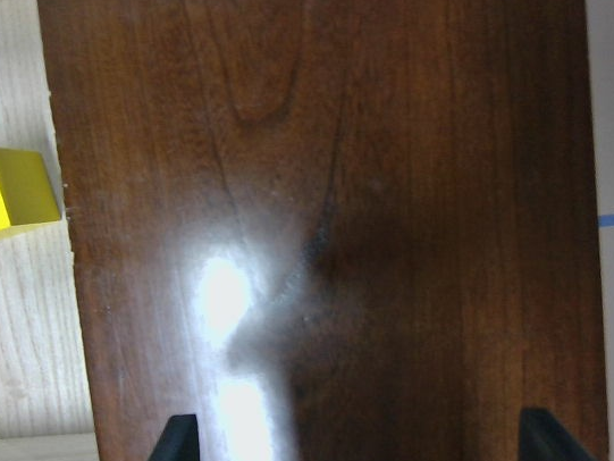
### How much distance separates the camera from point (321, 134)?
25.6 centimetres

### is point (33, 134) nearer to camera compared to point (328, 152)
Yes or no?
no

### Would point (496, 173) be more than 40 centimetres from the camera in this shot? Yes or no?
no

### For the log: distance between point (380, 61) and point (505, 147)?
7.2 centimetres

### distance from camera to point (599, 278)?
25.1 centimetres

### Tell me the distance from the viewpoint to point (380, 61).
25.1 centimetres

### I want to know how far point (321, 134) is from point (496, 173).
8.6 centimetres

